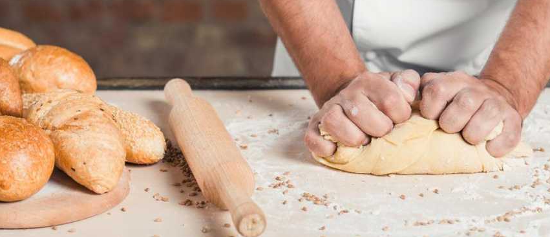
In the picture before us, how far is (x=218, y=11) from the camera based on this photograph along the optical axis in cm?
329

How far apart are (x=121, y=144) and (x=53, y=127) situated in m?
0.10

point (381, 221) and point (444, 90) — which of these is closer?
point (381, 221)

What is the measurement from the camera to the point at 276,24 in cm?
152

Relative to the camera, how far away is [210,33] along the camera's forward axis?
332cm

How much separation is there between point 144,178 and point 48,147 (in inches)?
7.6

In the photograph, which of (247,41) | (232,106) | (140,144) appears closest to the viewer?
(140,144)

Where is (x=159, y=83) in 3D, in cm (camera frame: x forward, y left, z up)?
(166, 25, 8)

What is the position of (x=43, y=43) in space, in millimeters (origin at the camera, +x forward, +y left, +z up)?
(3333, 1016, 331)

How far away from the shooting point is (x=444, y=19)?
1664mm

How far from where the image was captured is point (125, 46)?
3.39m

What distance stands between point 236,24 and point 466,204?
235 cm

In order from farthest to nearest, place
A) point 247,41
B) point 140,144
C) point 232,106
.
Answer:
point 247,41 → point 232,106 → point 140,144

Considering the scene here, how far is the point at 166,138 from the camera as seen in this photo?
1.35 meters

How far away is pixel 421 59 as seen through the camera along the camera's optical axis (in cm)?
172

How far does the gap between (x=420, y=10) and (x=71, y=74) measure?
2.51 ft

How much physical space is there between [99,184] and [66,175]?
10 cm

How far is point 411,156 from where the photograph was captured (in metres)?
1.16

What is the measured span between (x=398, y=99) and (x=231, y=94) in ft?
1.72

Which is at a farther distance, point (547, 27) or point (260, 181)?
point (547, 27)

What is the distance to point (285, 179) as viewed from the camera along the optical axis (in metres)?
1.16

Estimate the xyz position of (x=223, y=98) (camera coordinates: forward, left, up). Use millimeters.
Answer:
(1591, 109, 43)
